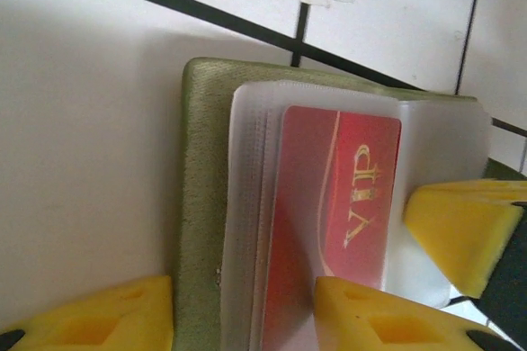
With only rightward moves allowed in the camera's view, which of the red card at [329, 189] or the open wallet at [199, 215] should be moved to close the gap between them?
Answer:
the open wallet
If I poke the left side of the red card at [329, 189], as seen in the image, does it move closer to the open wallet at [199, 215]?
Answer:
no
